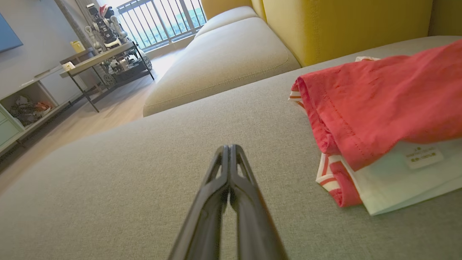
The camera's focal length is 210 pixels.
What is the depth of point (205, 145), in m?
0.30
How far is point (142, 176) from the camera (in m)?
0.30
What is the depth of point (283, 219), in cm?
18.7
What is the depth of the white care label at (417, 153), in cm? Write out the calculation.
Physical size ≈ 2.8 cm
Edges: (405, 158), (437, 147)
Apparent size = sqrt((437 - 405)^2 + (158 - 147)^2) = 34 px
Distance from the camera = focal length * physical size / apparent size = 210 * 2.8 / 34 = 17.3 cm
